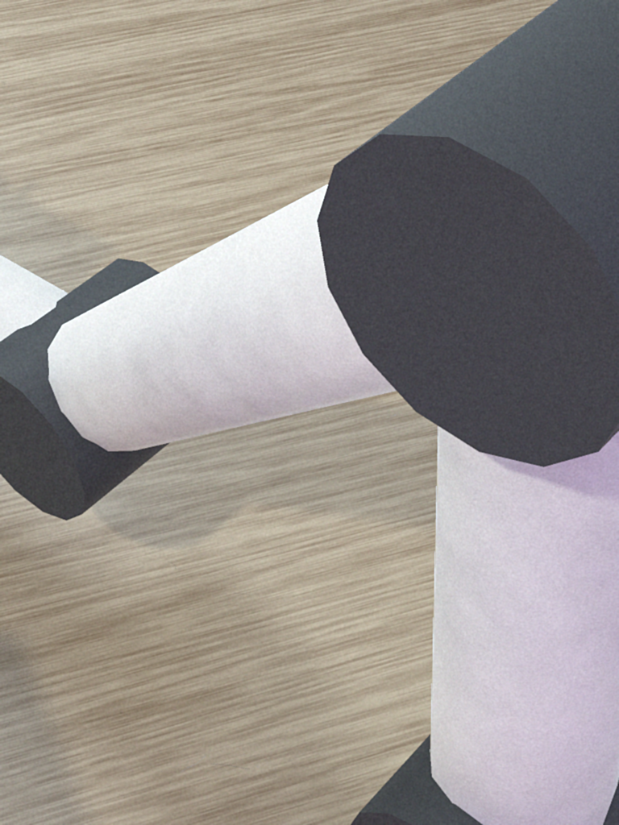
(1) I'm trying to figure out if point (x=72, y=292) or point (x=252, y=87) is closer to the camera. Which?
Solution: point (x=72, y=292)
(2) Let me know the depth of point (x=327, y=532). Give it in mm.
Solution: about 682mm
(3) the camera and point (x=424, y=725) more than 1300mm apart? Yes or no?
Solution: no
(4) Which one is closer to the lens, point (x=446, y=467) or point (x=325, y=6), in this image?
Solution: point (x=446, y=467)
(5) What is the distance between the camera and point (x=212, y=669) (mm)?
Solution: about 632mm
